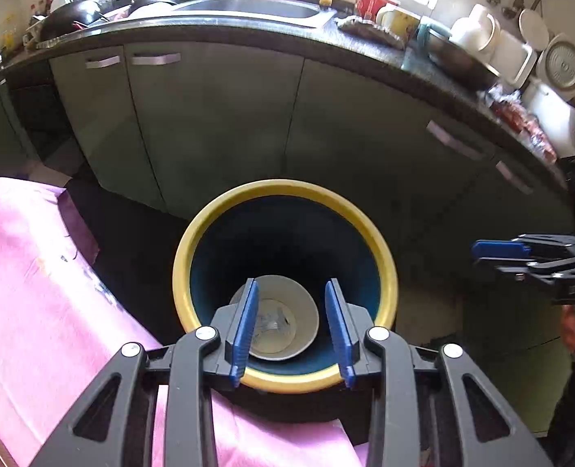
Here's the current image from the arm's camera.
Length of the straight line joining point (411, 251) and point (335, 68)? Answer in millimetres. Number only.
559
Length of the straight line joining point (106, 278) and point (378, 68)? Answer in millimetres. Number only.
1027
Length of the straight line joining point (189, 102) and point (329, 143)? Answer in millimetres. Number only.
310
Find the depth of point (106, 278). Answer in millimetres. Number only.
751
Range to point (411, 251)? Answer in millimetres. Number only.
686
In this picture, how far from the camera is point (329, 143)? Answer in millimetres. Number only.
465
